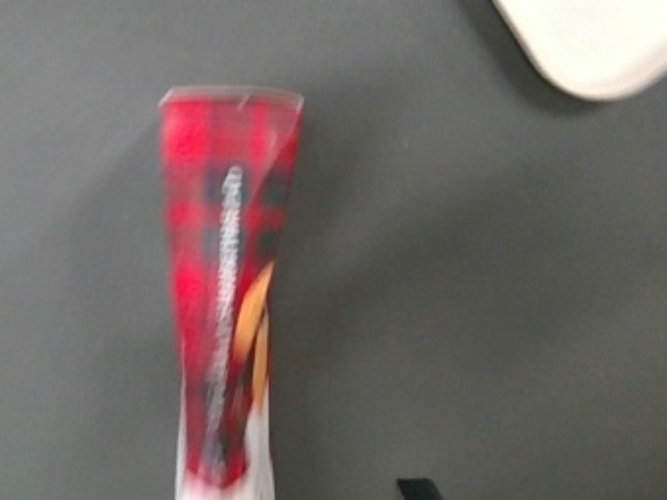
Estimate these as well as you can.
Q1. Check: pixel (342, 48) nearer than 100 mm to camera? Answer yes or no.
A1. No.

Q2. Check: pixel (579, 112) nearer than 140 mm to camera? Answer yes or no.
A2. No.

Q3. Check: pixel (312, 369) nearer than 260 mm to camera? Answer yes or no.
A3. No.

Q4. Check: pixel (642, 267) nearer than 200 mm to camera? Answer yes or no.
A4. No.

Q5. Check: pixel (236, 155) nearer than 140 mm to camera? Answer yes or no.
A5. No.

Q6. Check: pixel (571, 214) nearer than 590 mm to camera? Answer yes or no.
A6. Yes.

